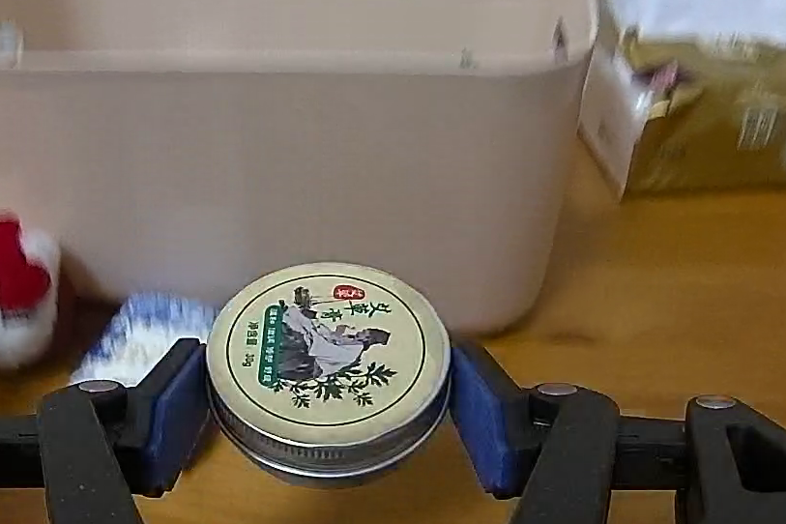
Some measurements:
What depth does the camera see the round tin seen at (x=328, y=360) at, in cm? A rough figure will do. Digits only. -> 13
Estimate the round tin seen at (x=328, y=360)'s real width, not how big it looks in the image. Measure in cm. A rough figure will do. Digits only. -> 4
